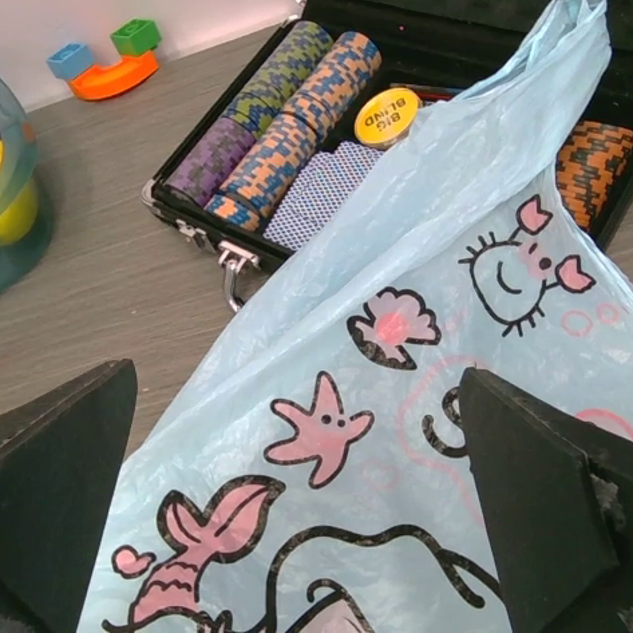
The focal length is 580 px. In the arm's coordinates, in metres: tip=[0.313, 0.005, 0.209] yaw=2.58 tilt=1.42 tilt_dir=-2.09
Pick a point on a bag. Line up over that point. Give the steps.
Bag: pixel (297, 522)
Going straight down, the gripper lands at: (386, 508)
Error right in the picture ≈ -0.045 m
Error up in the picture ≈ -0.005 m
Picture right, in the arm's axes = (cos(yaw), sin(yaw)) = (cos(2.58), sin(2.58)) = (-0.846, 0.533)
Picture up, in the arm's axes = (-sin(yaw), cos(yaw)) = (-0.533, -0.846)
Move = error right × picture right + error up × picture up = -0.045 × (-0.846, 0.533) + (-0.005) × (-0.533, -0.846) = (0.041, -0.020) m
Target = tip + move = (0.313, 0.005) + (0.041, -0.020) = (0.354, -0.015) m
Distance to move = √(0.041² + (-0.020)²) = 0.046 m
Lined up before the move (within 0.02 m)? 0.046 ≥ 0.02, so no
